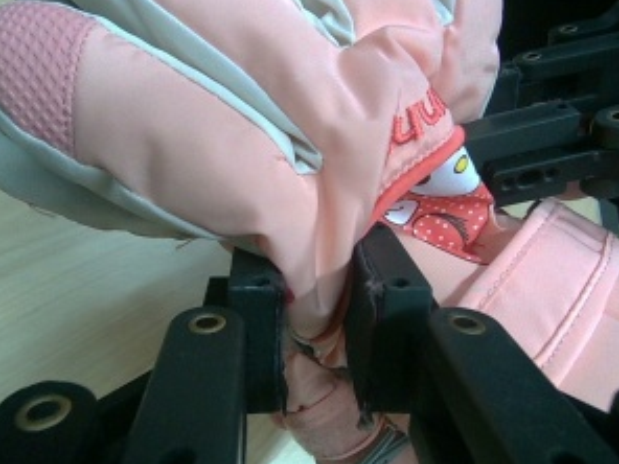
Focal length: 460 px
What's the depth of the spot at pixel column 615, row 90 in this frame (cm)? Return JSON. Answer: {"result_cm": 14.7}
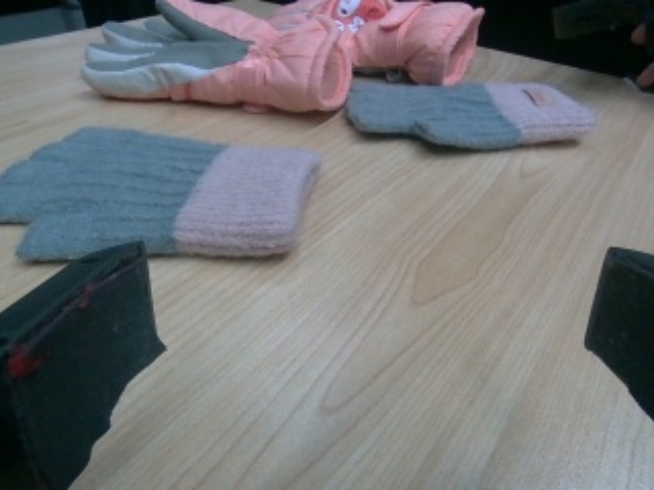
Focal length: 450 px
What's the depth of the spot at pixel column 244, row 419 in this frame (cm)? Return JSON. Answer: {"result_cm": 13.5}
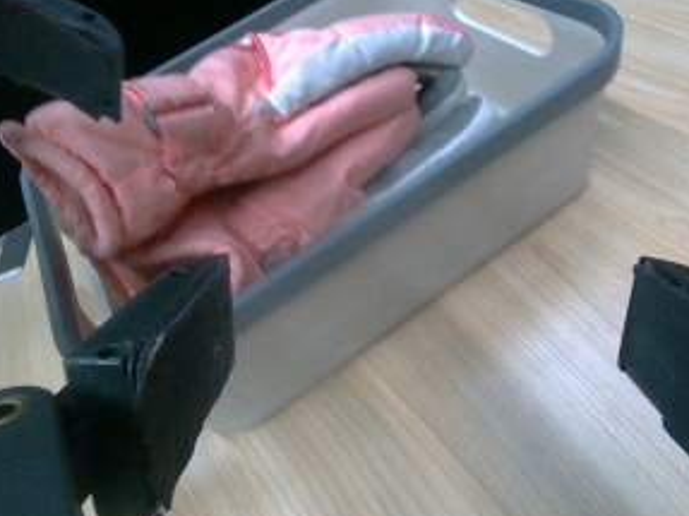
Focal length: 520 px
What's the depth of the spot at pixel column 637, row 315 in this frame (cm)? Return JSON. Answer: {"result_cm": 7.8}
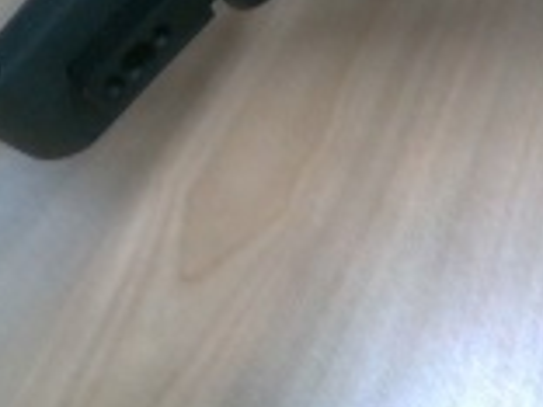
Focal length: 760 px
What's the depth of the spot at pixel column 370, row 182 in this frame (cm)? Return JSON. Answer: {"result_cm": 20.1}
